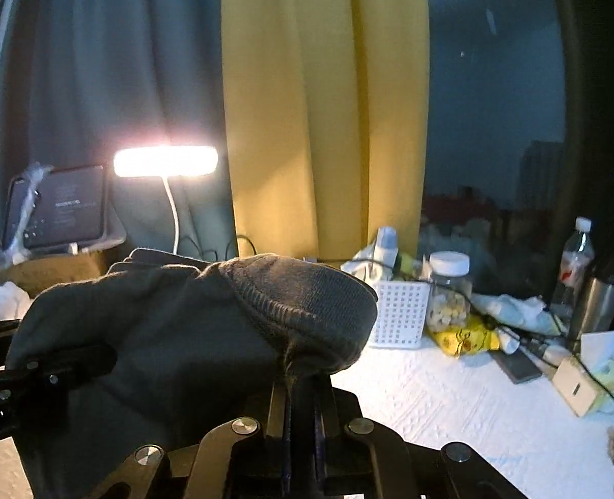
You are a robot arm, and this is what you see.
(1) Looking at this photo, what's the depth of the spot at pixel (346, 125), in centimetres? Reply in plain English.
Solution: The spot at pixel (346, 125) has a depth from the camera of 49.8 centimetres.
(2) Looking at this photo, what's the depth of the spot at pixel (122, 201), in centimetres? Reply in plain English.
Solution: The spot at pixel (122, 201) has a depth from the camera of 55.0 centimetres.
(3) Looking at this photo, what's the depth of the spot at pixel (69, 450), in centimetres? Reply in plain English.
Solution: The spot at pixel (69, 450) has a depth from the camera of 9.7 centimetres.
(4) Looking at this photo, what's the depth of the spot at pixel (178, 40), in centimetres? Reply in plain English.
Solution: The spot at pixel (178, 40) has a depth from the camera of 41.8 centimetres.
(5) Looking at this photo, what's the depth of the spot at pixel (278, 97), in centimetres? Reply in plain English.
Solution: The spot at pixel (278, 97) has a depth from the camera of 44.5 centimetres.
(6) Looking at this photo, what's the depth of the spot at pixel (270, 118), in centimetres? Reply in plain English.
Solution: The spot at pixel (270, 118) has a depth from the camera of 46.4 centimetres.
